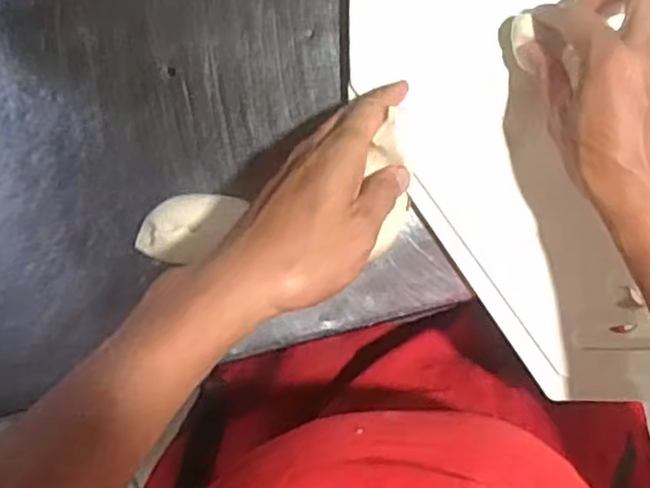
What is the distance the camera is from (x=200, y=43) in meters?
0.523

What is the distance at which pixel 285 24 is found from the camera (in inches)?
20.05

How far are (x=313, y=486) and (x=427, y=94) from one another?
0.263m

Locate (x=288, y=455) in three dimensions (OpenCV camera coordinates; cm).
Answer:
(-1.4, 11.1, 40.0)

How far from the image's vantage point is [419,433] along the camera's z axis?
1.306ft

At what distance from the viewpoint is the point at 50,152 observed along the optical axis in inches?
22.29

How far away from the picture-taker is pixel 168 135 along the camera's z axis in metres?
0.545

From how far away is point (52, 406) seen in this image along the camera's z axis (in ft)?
1.186

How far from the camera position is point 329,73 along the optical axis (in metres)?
0.508

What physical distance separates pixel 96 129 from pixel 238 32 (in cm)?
12.8

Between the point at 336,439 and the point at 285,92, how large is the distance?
0.815 ft

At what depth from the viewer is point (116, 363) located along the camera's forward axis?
36.0cm

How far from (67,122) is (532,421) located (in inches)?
16.45

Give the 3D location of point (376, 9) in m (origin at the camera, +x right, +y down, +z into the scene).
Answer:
(0.037, -0.163, 0.472)

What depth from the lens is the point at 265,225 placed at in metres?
0.379

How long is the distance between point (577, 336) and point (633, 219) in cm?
15.8

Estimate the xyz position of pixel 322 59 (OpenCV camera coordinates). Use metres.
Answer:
(0.001, -0.135, 0.508)
